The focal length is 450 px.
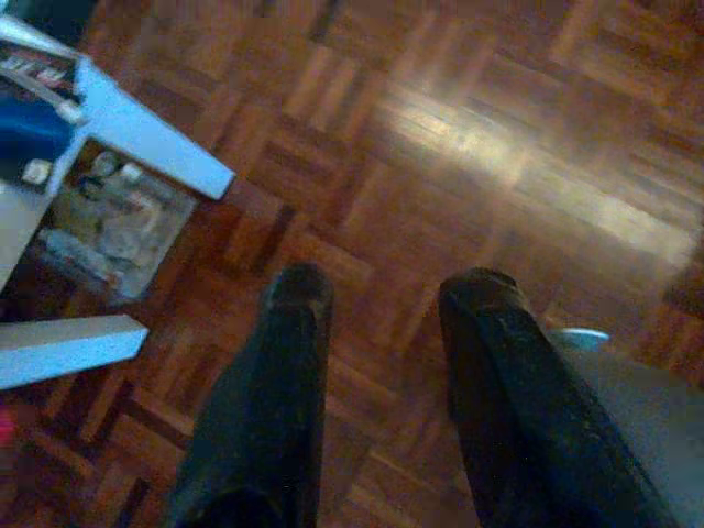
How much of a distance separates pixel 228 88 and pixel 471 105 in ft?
1.38

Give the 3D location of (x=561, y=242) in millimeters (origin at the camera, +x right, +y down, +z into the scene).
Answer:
(331, -36, 711)

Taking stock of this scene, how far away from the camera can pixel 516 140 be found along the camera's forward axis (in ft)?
2.37

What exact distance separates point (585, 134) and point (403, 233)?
333 mm

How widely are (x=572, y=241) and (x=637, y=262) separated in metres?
0.10

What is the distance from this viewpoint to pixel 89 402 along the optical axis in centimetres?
79.7

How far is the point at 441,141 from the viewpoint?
2.417 ft

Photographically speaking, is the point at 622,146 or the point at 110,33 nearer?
the point at 622,146

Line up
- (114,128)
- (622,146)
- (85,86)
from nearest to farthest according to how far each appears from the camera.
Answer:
(85,86), (114,128), (622,146)

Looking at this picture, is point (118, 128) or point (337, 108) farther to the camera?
point (337, 108)

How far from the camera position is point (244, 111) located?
2.544 ft

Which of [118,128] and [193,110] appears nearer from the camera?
[118,128]

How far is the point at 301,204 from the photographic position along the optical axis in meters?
0.76

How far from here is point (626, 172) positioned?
0.70 m

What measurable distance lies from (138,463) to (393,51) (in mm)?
843

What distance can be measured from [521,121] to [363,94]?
26.5 centimetres

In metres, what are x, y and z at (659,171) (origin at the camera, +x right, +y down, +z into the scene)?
(0.484, -0.150, 0.701)

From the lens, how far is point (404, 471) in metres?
0.74

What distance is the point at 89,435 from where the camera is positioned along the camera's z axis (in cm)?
79.7

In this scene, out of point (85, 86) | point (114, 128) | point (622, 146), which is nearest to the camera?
point (85, 86)

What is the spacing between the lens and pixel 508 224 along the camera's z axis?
721 millimetres

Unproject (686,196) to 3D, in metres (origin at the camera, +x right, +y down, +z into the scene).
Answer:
(0.524, -0.109, 0.696)

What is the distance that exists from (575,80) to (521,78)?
8.5 centimetres
